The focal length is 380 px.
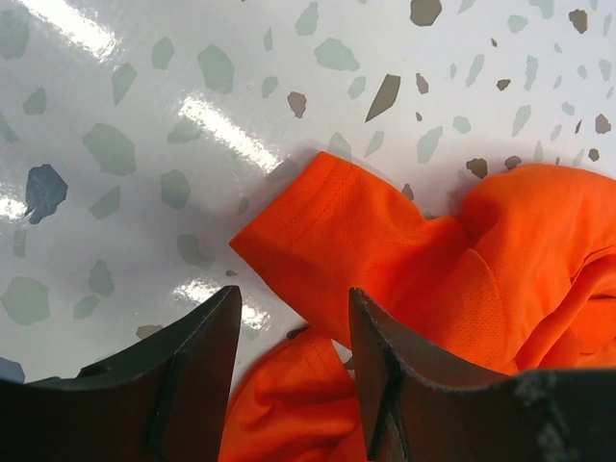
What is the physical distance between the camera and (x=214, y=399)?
0.350ft

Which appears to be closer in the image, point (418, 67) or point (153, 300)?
point (153, 300)

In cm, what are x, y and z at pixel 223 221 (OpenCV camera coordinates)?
(-4.0, -0.5, 16.4)

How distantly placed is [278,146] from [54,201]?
0.09 meters

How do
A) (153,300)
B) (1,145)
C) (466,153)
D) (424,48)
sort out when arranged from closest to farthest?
1. (1,145)
2. (153,300)
3. (424,48)
4. (466,153)

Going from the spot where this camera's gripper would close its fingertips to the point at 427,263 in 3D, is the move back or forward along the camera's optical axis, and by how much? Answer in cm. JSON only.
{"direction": "forward", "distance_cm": 2.9}

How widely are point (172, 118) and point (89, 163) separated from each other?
0.113 feet

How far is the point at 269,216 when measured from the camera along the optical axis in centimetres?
15.4

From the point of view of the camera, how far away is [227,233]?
16.6cm

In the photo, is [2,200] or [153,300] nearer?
[2,200]

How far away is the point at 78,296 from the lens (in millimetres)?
148

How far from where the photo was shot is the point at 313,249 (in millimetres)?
161

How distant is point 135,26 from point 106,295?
4.06 inches

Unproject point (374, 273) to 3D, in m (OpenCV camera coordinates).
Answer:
(0.027, 0.018, 0.169)

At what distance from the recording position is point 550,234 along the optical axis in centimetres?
18.9

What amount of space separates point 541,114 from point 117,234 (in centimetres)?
24.5

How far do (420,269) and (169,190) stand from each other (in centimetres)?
11.6

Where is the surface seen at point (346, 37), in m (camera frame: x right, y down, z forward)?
(0.014, -0.087, 0.164)

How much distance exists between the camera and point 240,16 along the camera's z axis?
0.473 ft

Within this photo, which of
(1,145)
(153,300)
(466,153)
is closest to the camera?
(1,145)

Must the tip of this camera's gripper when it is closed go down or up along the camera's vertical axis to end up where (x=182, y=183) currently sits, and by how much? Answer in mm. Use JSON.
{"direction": "up", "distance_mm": 45}

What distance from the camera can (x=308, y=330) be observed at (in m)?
0.20

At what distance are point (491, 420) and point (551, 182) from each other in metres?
0.20

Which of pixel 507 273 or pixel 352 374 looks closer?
pixel 507 273

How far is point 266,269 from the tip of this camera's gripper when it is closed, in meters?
0.02

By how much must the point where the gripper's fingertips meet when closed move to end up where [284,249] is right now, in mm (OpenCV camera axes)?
(-4, -18, 9)

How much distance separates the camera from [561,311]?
25.2 cm
